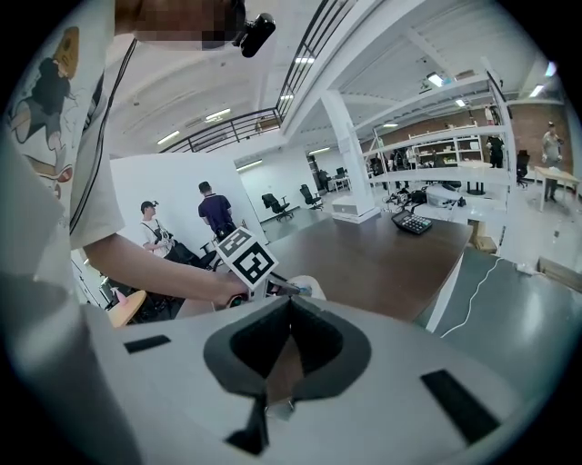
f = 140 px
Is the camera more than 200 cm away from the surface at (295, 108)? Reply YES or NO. YES
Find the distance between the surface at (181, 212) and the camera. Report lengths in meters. 2.208 m
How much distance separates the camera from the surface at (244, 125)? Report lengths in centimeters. 377.8 cm
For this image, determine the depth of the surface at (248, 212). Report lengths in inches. 107.1 in
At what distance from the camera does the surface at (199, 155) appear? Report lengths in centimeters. 216.9 cm
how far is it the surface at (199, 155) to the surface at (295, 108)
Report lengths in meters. 2.315 m
